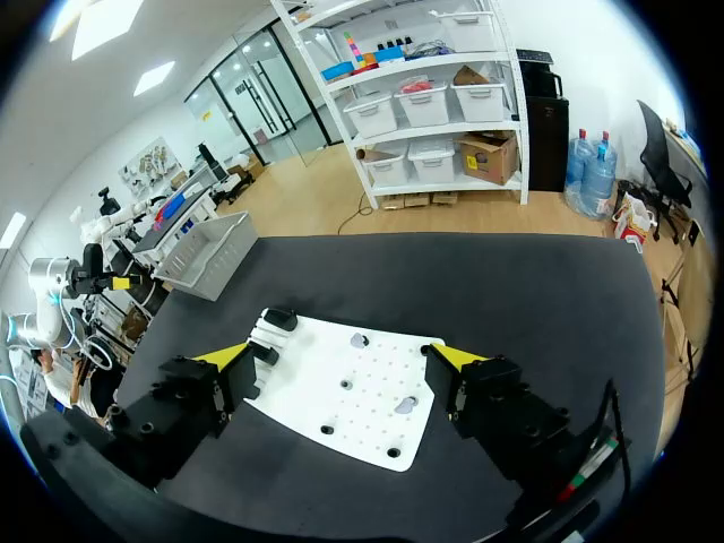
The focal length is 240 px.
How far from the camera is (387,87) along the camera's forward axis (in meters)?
1.415

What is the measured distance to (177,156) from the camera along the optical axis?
3.434 m

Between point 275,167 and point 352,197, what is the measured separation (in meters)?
2.338

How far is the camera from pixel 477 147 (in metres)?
1.178

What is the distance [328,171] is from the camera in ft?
8.971

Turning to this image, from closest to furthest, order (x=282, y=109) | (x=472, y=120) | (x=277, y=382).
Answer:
(x=277, y=382), (x=472, y=120), (x=282, y=109)

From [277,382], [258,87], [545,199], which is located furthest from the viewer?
[258,87]

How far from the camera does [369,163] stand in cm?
155.3

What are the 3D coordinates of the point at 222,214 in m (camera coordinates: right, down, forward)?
(-1.969, -0.774, 3.340)

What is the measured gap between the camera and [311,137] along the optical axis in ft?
11.268

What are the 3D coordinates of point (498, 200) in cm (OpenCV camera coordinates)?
(105.8, -44.3, 140.5)

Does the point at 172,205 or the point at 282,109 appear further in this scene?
the point at 282,109

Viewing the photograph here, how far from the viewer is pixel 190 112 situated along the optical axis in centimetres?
339.7

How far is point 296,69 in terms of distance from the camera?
8.315 ft

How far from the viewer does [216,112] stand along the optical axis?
340.0cm

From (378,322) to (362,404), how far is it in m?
0.111

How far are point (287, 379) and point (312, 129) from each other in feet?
12.545

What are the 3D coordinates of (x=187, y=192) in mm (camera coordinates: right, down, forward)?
(-2633, -1162, 3161)

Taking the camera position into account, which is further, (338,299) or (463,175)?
(463,175)

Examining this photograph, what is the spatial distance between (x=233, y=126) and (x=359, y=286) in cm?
471.5

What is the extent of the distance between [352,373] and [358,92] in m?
1.958

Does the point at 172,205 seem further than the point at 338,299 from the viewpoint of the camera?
Yes

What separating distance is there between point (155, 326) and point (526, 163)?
77.21 inches
